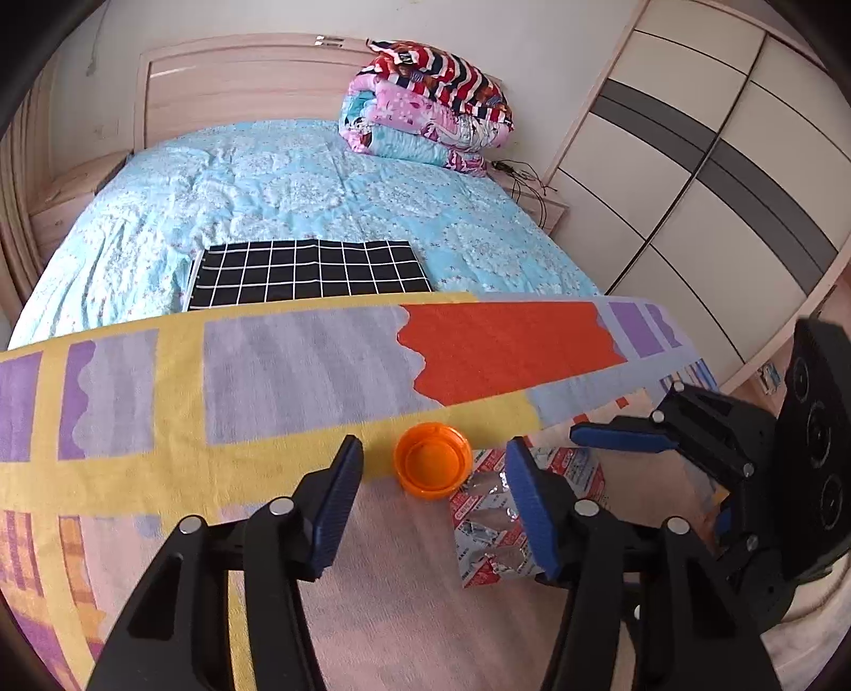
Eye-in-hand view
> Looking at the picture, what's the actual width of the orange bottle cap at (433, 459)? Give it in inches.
The estimated width of the orange bottle cap at (433, 459) is 1.3 inches.
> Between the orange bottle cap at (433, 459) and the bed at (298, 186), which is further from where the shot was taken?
Of the bed at (298, 186) and the orange bottle cap at (433, 459), the one sitting further away is the bed.
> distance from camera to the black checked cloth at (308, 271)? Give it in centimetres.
The black checked cloth at (308, 271) lies at roughly 53.6 centimetres from the camera.
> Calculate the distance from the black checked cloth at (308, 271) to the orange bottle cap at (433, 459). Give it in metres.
The distance from the black checked cloth at (308, 271) to the orange bottle cap at (433, 459) is 0.508 metres.
